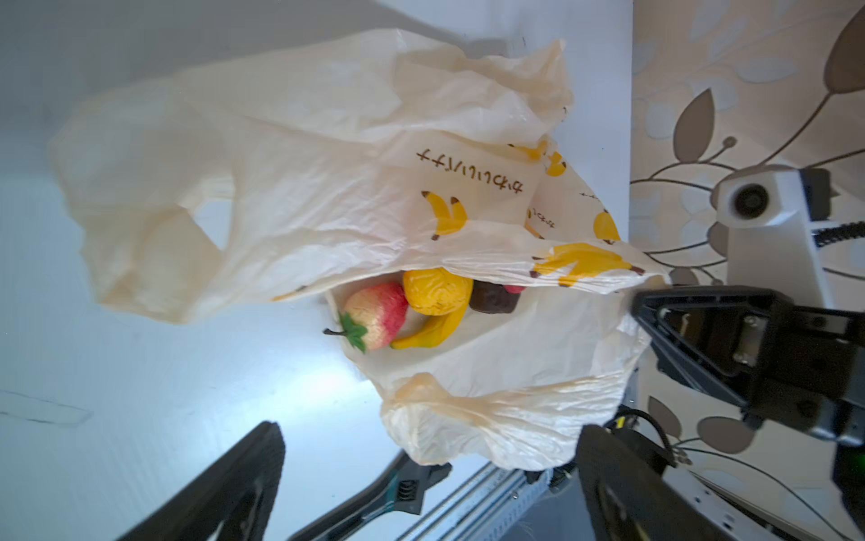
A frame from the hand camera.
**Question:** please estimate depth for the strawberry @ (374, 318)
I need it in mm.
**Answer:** Looks like 255 millimetres.

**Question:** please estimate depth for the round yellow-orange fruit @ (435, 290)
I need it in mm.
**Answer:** Looks like 273 millimetres.

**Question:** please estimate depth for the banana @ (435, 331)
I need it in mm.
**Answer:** Looks like 317 millimetres.

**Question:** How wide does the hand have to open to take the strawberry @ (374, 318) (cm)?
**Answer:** My estimate is 5 centimetres.

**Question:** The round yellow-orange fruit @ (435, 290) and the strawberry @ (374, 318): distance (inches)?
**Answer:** 2 inches

